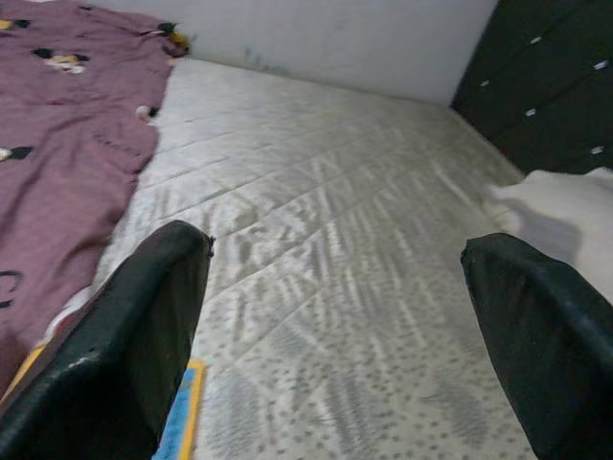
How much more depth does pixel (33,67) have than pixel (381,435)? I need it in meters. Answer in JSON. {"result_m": 0.457}
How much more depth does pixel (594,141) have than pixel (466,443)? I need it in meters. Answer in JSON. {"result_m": 0.525}
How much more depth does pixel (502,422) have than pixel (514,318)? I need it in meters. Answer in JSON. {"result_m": 0.431}
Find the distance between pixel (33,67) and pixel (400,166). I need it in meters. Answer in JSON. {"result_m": 0.927}
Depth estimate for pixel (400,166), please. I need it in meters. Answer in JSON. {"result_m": 1.047}
